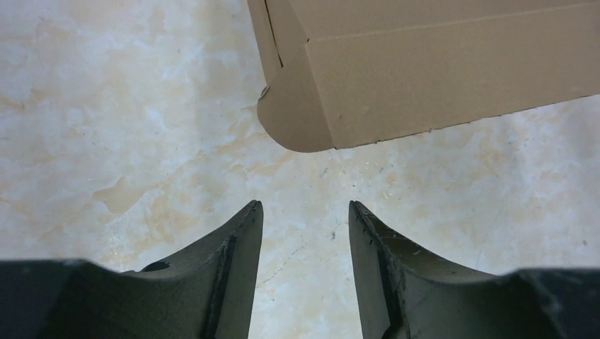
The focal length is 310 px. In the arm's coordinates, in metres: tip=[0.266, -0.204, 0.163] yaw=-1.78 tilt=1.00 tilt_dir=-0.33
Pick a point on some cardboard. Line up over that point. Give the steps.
Cardboard: pixel (388, 68)
Going straight down, the gripper lands at: (276, 207)
Error right in the image: about 0.043 m
Error up in the image: about 0.072 m
Image right, in the arm's axes = (cos(yaw), sin(yaw)) = (cos(-1.78), sin(-1.78)) = (-0.208, -0.978)
Image up, in the arm's axes = (-sin(yaw), cos(yaw)) = (0.978, -0.208)
Move = error right * image right + error up * image up = 0.043 * (-0.208, -0.978) + 0.072 * (0.978, -0.208) = (0.061, -0.057) m
New position = tip + move = (0.266, -0.204) + (0.061, -0.057) = (0.327, -0.261) m
Distance to move = sqrt(0.061^2 + (-0.057)^2) = 0.083 m
Lined up already (within 0.02 m)? 0.083 >= 0.02, so no
